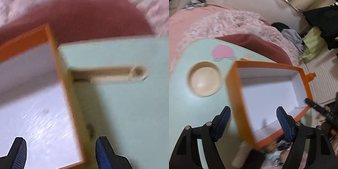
Compute the depth of the mint green table located at <162, 107> in camera coordinates. Report lengths in centimetres. A rough figure will do.
Answer:
I'd say 16 cm.
Need depth of the spot at pixel <140, 22> from the camera. Report lengths in centimetres. A rough figure will do.
Answer:
Around 25 cm.
Please tell me the depth of the spot at pixel <29, 73> as seen from the camera. Report lengths in centimetres. A rough figure will do.
Answer:
The camera is 20 cm from the spot at pixel <29, 73>.
Quick check: how far is the spot at pixel <75, 61> from the mint green table located at <162, 107> (centimetres)? A rough figure will do.
Answer:
Around 11 cm.
Checking: how far is the spot at pixel <4, 92> from the spot at pixel <150, 130> (centimetres)? A rough figure will do.
Answer:
About 18 cm.
Which one is farther, camera-wise: the spot at pixel <4, 92> or the spot at pixel <150, 130>?
Answer:
I'd go with the spot at pixel <4, 92>.
